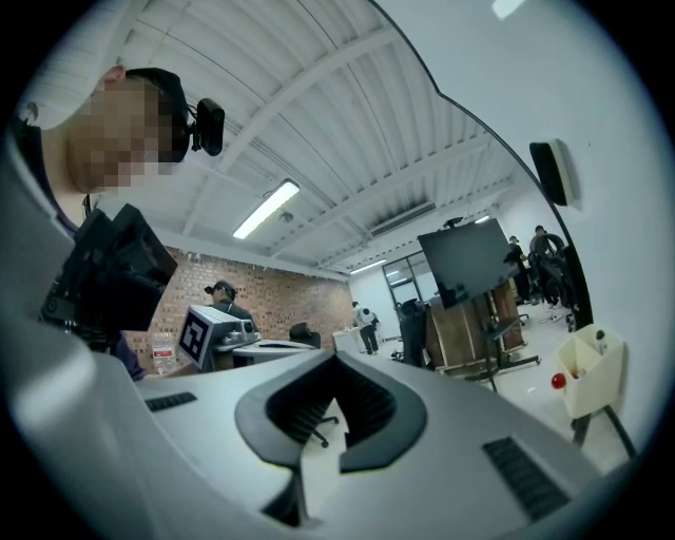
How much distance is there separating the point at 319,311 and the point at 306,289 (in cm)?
66.2

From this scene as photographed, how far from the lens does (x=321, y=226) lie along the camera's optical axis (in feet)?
8.781

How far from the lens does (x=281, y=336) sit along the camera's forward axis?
2715 millimetres

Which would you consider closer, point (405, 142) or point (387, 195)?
point (405, 142)

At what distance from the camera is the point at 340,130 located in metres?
1.384

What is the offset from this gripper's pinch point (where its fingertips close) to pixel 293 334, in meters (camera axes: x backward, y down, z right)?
(-1.600, 0.727, -0.485)

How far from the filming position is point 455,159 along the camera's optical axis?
1728 mm

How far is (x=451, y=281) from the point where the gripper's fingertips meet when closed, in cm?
151.9

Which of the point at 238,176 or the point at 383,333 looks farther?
the point at 383,333

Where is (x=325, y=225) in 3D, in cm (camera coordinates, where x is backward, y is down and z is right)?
(-266.5, -71.7, -19.5)

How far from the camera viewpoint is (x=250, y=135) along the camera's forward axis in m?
1.046

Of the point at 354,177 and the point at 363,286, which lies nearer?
the point at 354,177

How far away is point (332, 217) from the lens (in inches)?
101.17

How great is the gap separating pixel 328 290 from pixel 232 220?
3200 millimetres

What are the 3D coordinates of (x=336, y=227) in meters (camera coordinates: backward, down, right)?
(-3.206, -0.817, 0.005)

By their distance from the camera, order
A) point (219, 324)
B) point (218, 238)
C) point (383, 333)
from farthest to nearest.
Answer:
1. point (383, 333)
2. point (218, 238)
3. point (219, 324)

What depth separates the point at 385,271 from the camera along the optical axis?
178.24 inches

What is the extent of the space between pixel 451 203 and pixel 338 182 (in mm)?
2952

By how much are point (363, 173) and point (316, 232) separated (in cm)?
153.3

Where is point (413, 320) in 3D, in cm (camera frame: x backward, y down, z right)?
(-141.1, 51.7, 74.9)

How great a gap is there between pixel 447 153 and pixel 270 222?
2981 mm

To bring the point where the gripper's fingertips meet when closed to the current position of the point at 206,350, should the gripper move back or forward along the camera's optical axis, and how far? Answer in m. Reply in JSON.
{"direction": "forward", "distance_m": 0.042}

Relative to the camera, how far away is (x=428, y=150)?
1767 millimetres

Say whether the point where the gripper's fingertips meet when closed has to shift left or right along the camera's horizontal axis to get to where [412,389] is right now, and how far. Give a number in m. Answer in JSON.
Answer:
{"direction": "right", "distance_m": 0.041}

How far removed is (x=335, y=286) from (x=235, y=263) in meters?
3.269

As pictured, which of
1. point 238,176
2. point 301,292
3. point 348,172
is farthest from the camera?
point 301,292

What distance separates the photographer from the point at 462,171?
7.274ft
